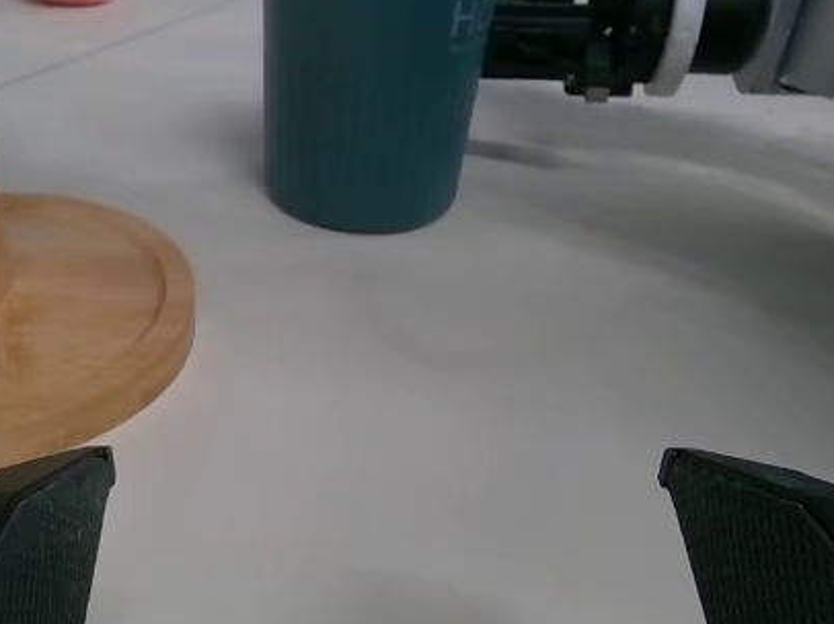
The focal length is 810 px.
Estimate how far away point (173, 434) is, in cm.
21.0
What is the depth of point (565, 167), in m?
0.358
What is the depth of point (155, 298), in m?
0.240
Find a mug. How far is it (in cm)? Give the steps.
Location: (378, 68)
Opposite edges: (263, 79), (479, 79)
Apparent span = 479 - 263 = 216 px
True span ≈ 7.3 cm
Distance from the camera = focal length · true span / apparent span = 810 · 7.3 / 216 = 27.4 cm
